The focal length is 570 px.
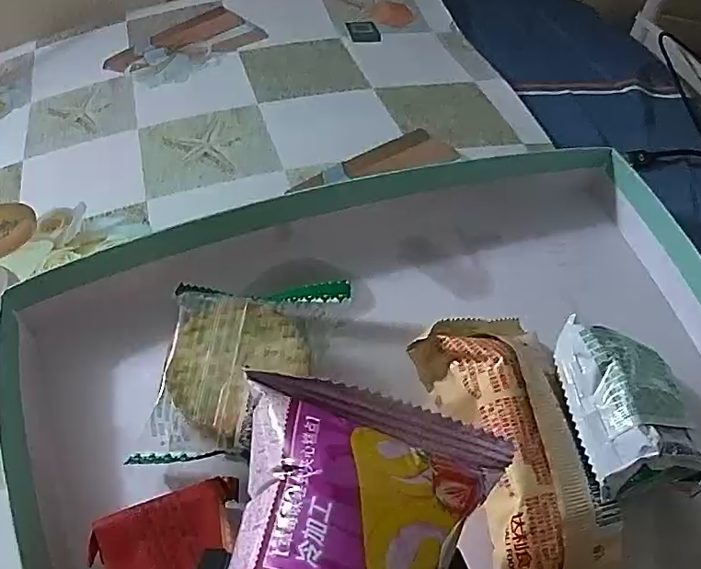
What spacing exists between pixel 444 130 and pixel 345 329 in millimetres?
141

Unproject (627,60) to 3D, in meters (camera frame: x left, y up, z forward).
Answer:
(-0.222, 0.196, 0.400)

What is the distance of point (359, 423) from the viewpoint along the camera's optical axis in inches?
4.25

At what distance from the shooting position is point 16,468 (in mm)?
152

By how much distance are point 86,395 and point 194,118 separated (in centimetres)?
16.7

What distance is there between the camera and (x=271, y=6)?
361 mm

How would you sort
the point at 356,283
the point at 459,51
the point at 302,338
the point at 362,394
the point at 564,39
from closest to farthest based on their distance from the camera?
1. the point at 362,394
2. the point at 302,338
3. the point at 356,283
4. the point at 459,51
5. the point at 564,39

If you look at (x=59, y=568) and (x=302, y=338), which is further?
(x=302, y=338)

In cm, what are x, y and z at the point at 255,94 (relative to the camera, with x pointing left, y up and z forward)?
(5.2, 11.1, 30.8)

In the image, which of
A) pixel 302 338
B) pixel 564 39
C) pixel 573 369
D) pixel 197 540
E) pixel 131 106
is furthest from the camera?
pixel 564 39

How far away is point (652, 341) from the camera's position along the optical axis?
9.23 inches

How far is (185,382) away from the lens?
0.583 feet

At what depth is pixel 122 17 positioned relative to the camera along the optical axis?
349 mm

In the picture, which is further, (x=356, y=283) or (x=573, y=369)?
(x=356, y=283)

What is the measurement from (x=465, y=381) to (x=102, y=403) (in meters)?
0.130

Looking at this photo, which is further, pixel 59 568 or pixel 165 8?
pixel 165 8

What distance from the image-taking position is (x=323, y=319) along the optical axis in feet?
0.723

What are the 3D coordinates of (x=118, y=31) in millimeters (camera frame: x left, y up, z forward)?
(153, 183, 341)

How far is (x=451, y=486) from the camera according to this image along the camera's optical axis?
104 millimetres

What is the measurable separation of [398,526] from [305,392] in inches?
1.28

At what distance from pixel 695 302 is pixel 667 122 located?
18.3 cm

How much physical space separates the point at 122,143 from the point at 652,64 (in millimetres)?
406

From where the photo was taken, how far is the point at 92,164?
27.0cm
